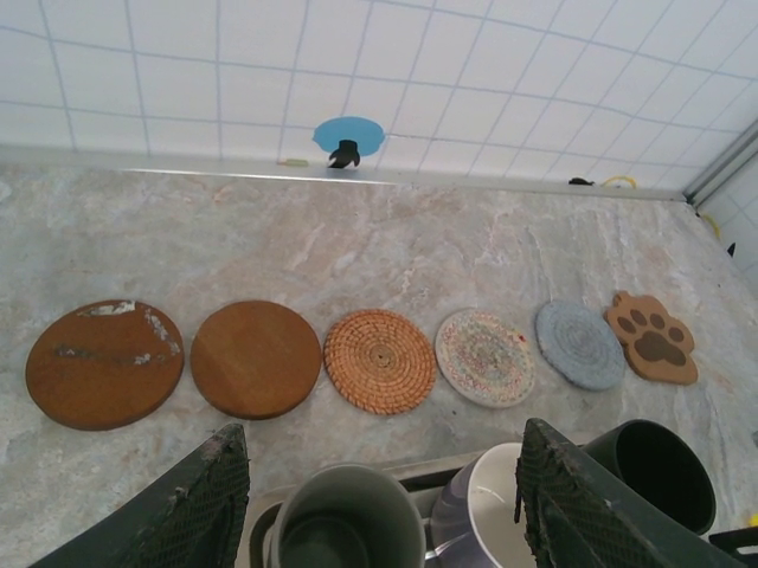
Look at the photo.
How far ahead of your fingertips is the coasters at pixel (379, 361), counting only the way the gripper faces? Roughly is fine.
28 cm.

